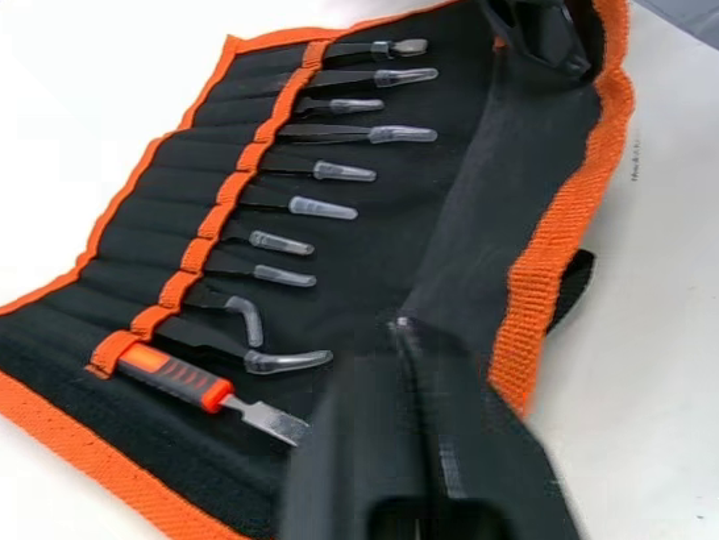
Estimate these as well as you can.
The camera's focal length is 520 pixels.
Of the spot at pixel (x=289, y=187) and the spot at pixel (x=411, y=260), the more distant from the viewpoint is the spot at pixel (x=289, y=187).
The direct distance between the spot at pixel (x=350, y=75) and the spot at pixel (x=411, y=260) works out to 9.8 cm.
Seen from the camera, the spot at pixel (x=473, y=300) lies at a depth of 11.9 cm.
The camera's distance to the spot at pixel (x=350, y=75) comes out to 21.0 cm.
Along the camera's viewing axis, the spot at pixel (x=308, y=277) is 16.0 cm out.
